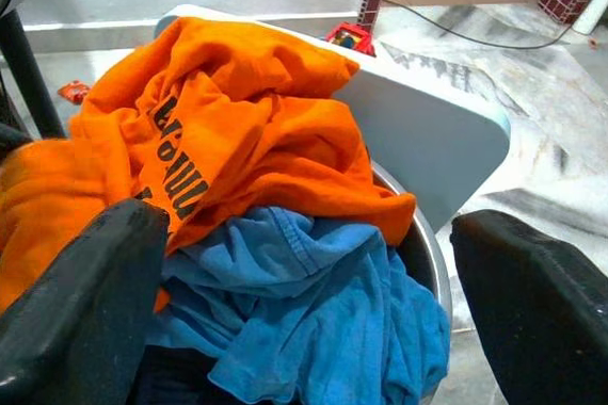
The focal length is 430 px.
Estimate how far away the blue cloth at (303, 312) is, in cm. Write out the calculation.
True size: about 16.5 cm
Endpoints: (199, 242), (424, 394)
Apparent size = sqrt((424 - 199)^2 + (394 - 242)^2) = 272 px
Depth = focal length * true size / apparent size = 430 * 16.5 / 272 = 26.1 cm
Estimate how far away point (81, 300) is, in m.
0.06
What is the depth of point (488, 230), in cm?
8.9
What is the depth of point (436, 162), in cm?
40.8
